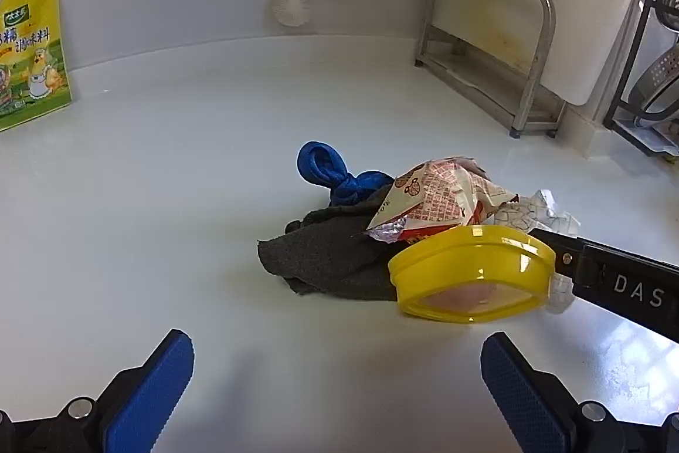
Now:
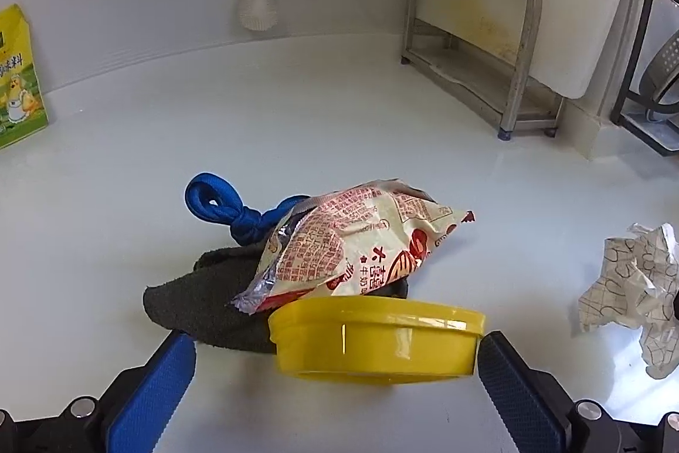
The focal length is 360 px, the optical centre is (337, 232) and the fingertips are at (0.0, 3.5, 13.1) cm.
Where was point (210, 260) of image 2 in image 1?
[320, 217]
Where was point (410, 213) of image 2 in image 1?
[478, 187]
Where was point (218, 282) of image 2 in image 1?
[336, 233]
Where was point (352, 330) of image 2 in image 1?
[491, 251]
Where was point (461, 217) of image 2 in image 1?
[511, 197]
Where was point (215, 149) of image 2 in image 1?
[254, 135]
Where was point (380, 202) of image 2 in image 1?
[459, 174]
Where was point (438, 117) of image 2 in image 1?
[454, 115]
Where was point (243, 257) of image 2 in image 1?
[352, 214]
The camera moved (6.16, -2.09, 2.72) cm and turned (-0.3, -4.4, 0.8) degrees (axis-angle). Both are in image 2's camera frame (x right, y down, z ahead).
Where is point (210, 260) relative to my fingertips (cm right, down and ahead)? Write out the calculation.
Match in image 1: (320, 217)
Lens distortion: small
With the camera's turn undone = (320, 217) rotated by (0.3, 4.4, -0.8) degrees = (347, 215)
Parallax in x = 347 - 210 = 137 px
Pixels from centre = 347 - 337 = 10 px
Depth = (focal length * move right - pixels from centre * move ahead) / parallax = (360 * 6.16 - 10 * 2.72) / 137 = (2217.6 - 27.2) / 137 = 2190.4 / 137 = 16.0 cm
Right of the camera: about -5.9 cm
Down from the camera: about 1.3 cm
Offset = (right, down, depth) - fingertips = (-5.9, 1.3, 16.0) - (0.0, 3.5, 13.1) = (-5.9, -2.2, 2.9) cm
Would closing now pinch that exact spot? no
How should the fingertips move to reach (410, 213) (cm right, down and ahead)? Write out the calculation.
Match in image 1: (478, 187)
Lens distortion: too large to triangulate
Depth: about 15.8 cm
Right of the camera = (x - centre x) * depth / focal length = (410 - 337) * 15.8 / 360 = 3.2 cm
Down from the camera = (y - centre y) * depth / focal length = (213 - 232) * 15.8 / 360 = -0.8 cm
Offset = (right, down, depth) - fingertips = (3.2, -0.8, 15.8) - (0.0, 3.5, 13.1) = (3.2, -4.3, 2.7) cm
Would closing now pinch that exact spot? no
